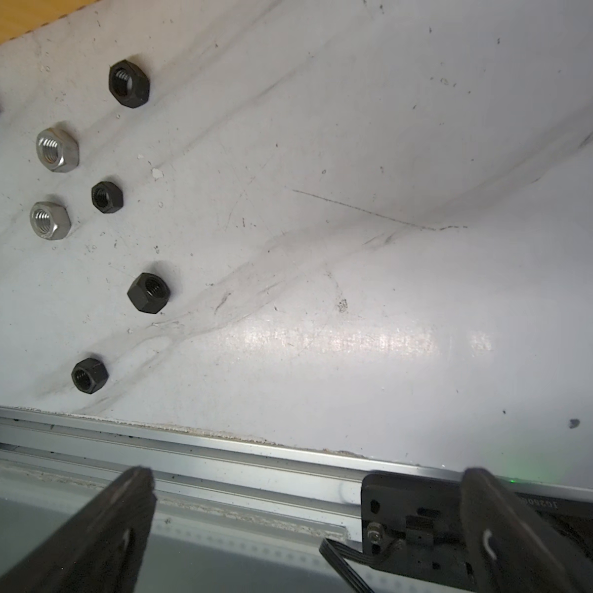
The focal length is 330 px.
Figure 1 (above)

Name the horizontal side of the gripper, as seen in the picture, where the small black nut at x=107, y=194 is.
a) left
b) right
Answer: a) left
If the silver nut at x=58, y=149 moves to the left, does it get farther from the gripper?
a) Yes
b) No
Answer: a) Yes
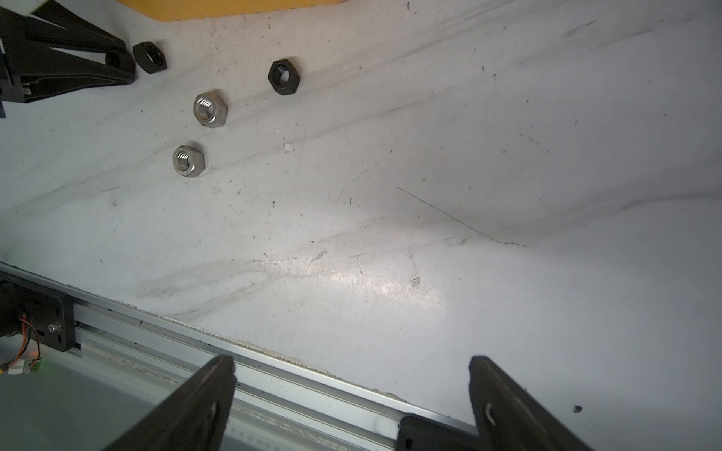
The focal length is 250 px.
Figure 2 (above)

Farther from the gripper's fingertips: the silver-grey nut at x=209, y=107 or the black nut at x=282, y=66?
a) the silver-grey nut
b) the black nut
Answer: a) the silver-grey nut
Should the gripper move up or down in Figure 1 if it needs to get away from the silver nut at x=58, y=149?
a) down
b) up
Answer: a) down
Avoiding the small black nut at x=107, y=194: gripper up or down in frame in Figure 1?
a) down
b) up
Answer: a) down
